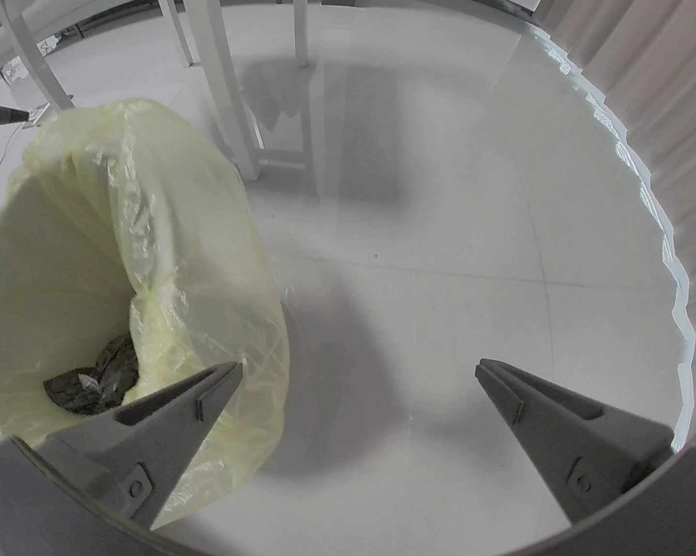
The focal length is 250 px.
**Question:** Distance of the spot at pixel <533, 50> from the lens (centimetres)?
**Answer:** About 70.5 centimetres

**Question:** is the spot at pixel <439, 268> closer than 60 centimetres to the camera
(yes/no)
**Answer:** Yes

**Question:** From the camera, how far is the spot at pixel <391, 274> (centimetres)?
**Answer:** About 35.5 centimetres

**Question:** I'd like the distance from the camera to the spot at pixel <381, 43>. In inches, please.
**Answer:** About 21.5 inches

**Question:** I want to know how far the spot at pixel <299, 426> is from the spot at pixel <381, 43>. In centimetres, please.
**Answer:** About 91.9 centimetres

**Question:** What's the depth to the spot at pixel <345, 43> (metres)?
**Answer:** About 0.530 metres

